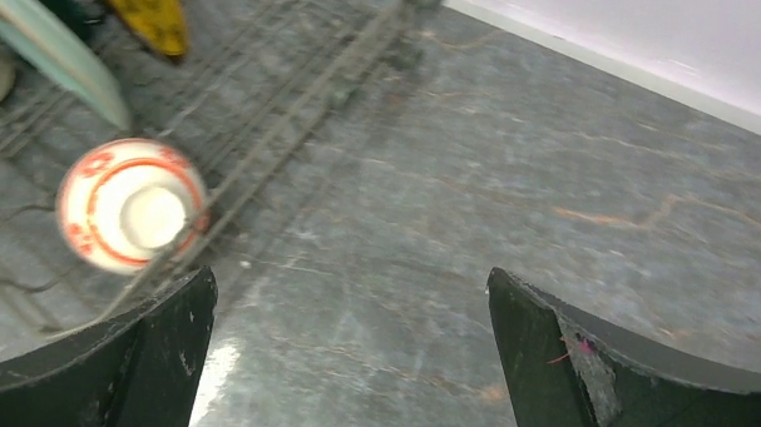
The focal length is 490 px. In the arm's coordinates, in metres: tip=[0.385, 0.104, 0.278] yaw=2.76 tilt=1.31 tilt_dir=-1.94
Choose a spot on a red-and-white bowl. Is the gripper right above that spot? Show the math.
Red-and-white bowl: at (129, 195)
Spot straight below the gripper: (371, 385)
Offset right in the image ~ -0.170 m
Offset up in the image ~ 0.121 m
Image right, in the arm's axes = (cos(yaw), sin(yaw)) = (cos(2.76), sin(2.76)) = (-0.928, 0.372)
Image up, in the arm's axes = (-sin(yaw), cos(yaw)) = (-0.372, -0.928)
Move = offset right * image right + offset up * image up = -0.170 * (-0.928, 0.372) + 0.121 * (-0.372, -0.928) = (0.113, -0.176) m
Target = tip + move = (0.385, 0.104) + (0.113, -0.176) = (0.498, -0.072) m
Distance to move = sqrt(0.113**2 + (-0.176)**2) = 0.209 m
Lined up (within 0.02 m)? 0.209 >= 0.02, so no
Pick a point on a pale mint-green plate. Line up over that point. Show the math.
Pale mint-green plate: at (10, 11)
Spot straight below the gripper: (371, 385)
Offset right in the image ~ -0.229 m
Offset up in the image ~ 0.216 m
Image right, in the arm's axes = (cos(yaw), sin(yaw)) = (cos(2.76), sin(2.76)) = (-0.928, 0.372)
Image up, in the arm's axes = (-sin(yaw), cos(yaw)) = (-0.372, -0.928)
Move = offset right * image right + offset up * image up = -0.229 * (-0.928, 0.372) + 0.216 * (-0.372, -0.928) = (0.132, -0.286) m
Target = tip + move = (0.385, 0.104) + (0.132, -0.286) = (0.517, -0.182) m
Distance to move = sqrt(0.132**2 + (-0.286)**2) = 0.315 m
Lined up before moving (within 0.02 m)? 0.315 >= 0.02, so no
